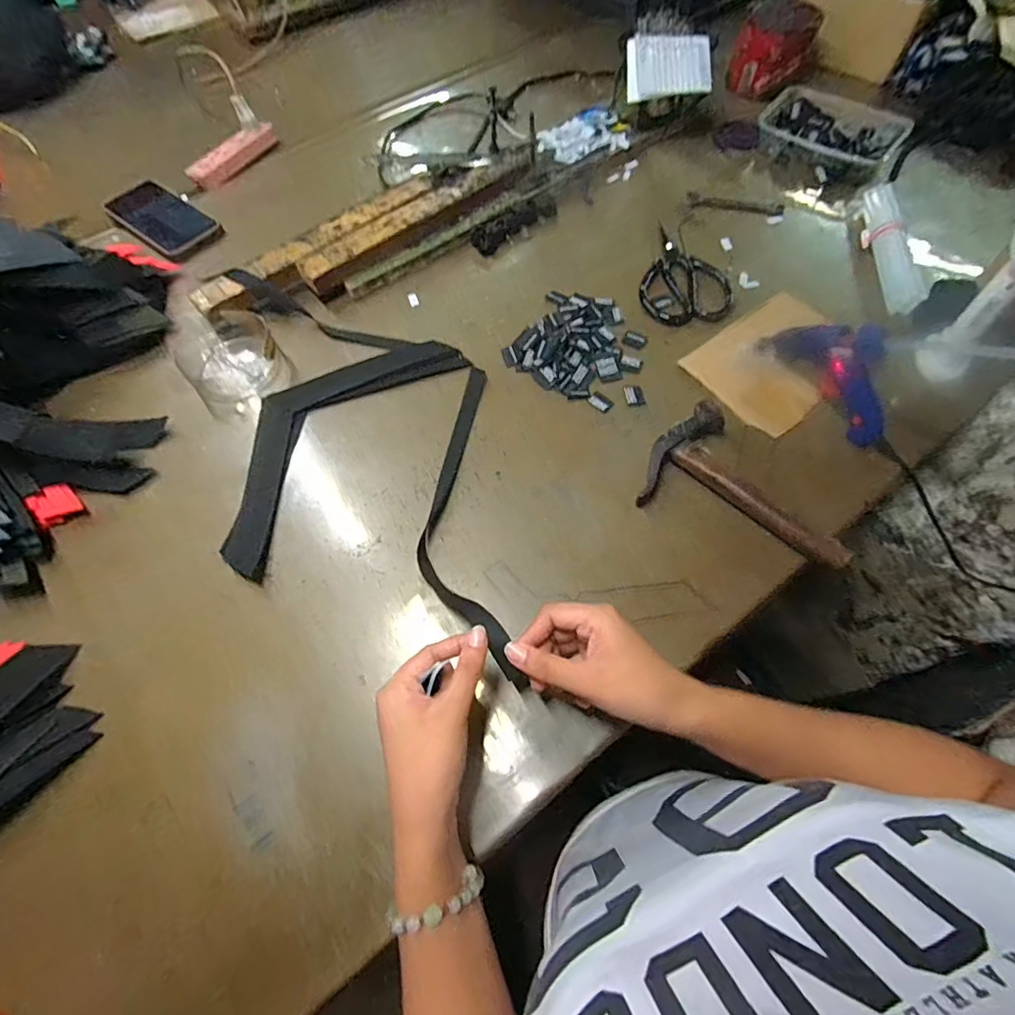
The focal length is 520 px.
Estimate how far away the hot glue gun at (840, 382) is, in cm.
49.1
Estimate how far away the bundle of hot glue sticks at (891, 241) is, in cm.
60.6
